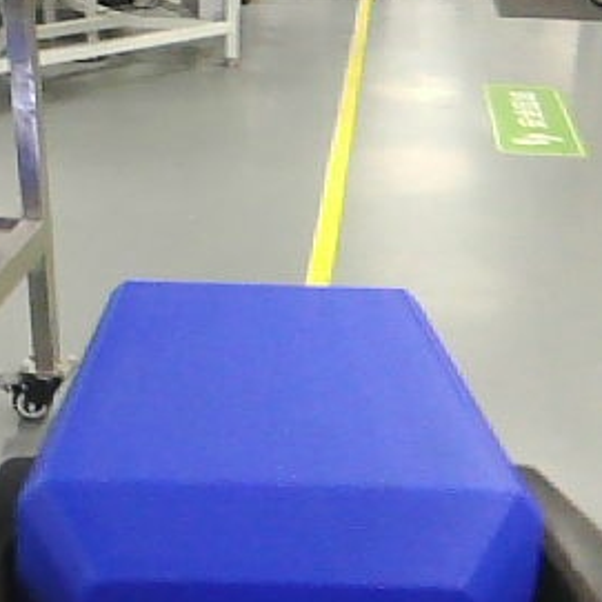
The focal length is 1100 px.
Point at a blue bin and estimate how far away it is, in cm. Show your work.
Position in the image: (281, 520)
Edges: (18, 560), (536, 560)
Apparent span = 536 - 18 = 518 px
Real span ≈ 4.4 cm
Distance from the camera = focal length × real span / apparent span = 1100 × 4.4 / 518 = 9.3 cm
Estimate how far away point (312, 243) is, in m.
2.713
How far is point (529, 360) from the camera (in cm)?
224.8
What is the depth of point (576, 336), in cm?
234.9
